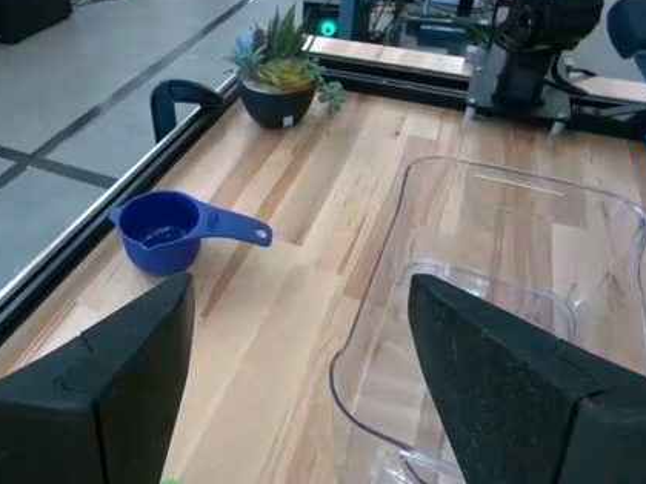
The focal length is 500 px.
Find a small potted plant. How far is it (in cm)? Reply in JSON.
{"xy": [279, 71], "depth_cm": 60.9}
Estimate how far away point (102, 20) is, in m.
3.604
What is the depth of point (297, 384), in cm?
37.0
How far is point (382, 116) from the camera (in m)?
0.674
